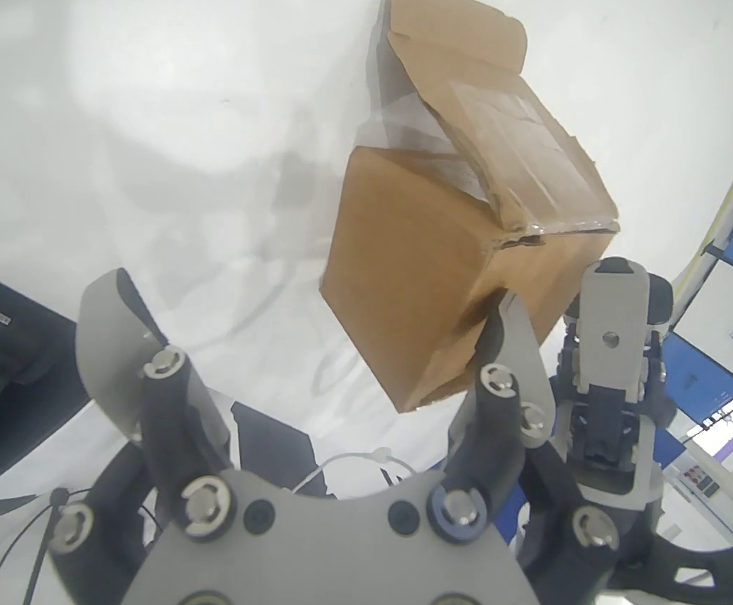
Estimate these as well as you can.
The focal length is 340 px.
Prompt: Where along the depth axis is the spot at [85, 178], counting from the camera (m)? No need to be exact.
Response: 0.10 m

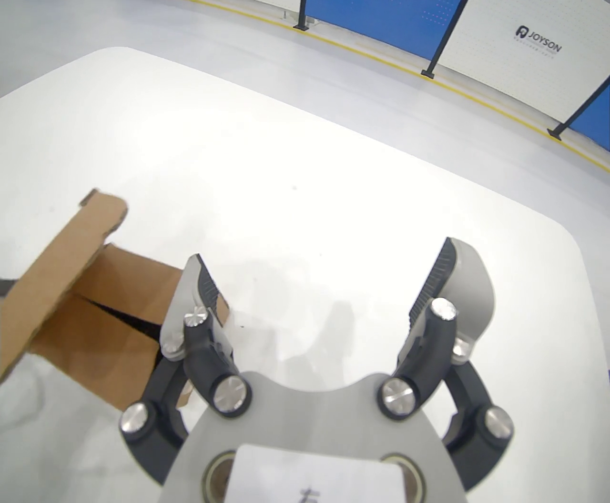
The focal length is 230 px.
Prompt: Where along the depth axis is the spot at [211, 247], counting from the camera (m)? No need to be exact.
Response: 0.25 m

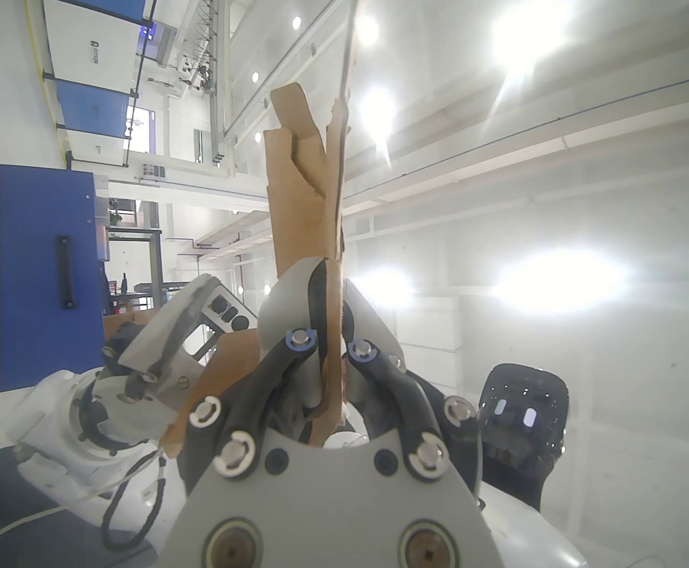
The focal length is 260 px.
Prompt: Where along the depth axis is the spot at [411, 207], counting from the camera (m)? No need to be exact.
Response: 5.98 m

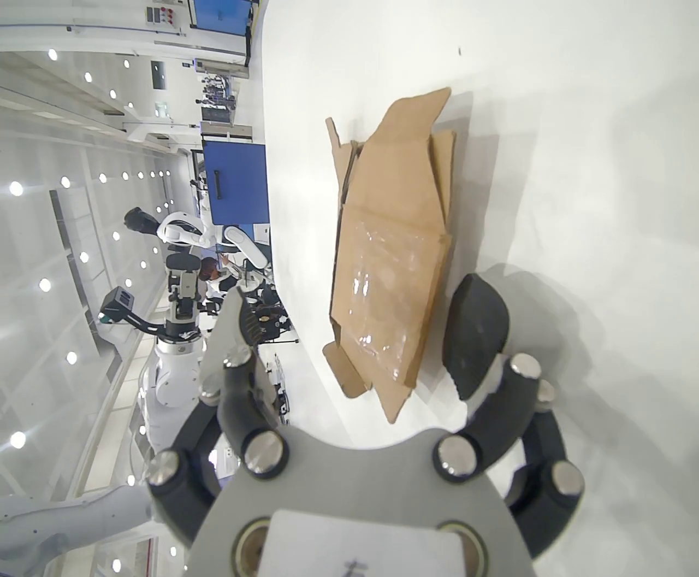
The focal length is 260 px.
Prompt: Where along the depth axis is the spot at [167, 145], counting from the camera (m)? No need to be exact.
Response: 6.10 m

